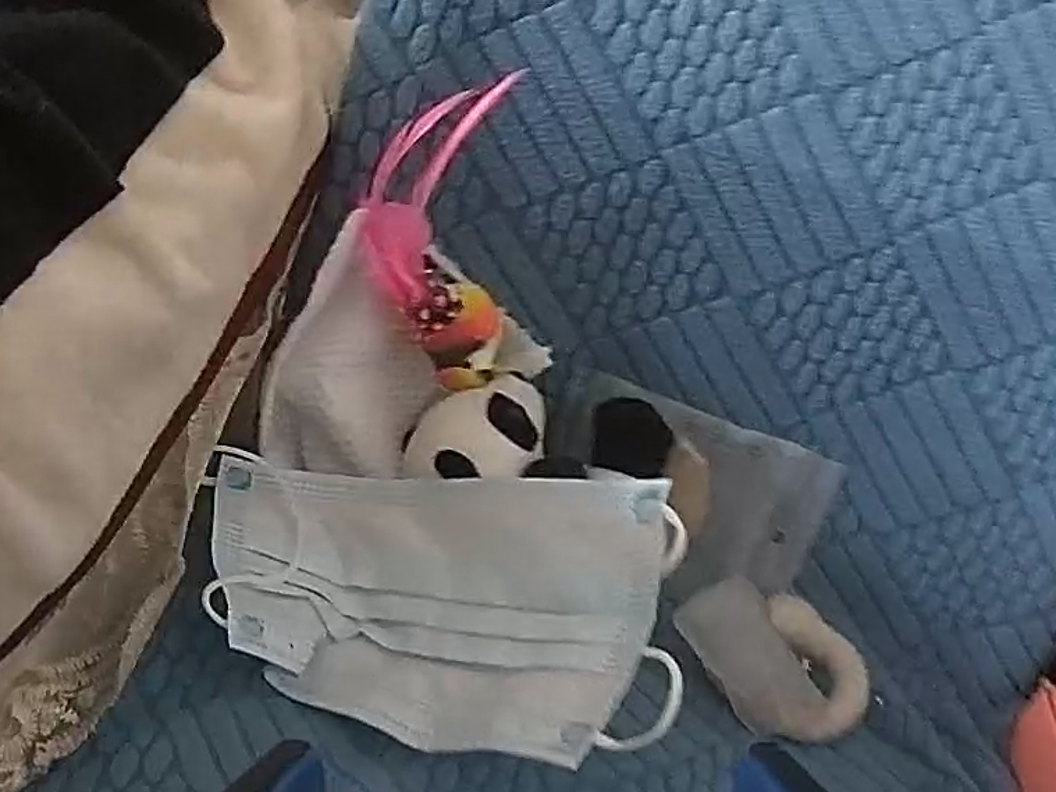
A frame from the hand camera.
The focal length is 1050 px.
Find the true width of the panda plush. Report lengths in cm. 5 cm.
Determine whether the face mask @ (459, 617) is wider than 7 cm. Yes.
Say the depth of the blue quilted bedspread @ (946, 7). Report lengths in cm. 31 cm.
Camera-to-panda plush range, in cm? 37 cm.
